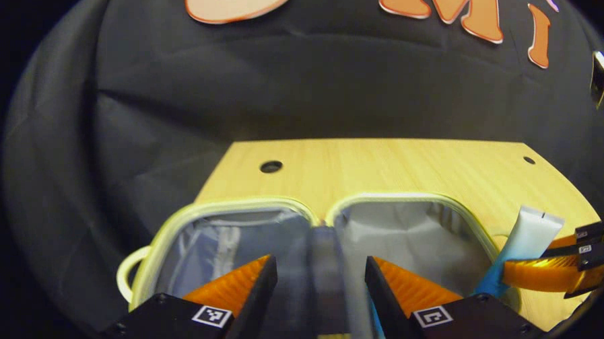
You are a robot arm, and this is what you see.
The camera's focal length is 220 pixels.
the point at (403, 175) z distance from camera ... 44.0 centimeters
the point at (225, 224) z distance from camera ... 29.8 centimeters
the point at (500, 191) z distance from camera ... 33.5 centimeters
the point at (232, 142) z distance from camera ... 60.6 centimeters
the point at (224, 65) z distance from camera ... 41.8 centimeters
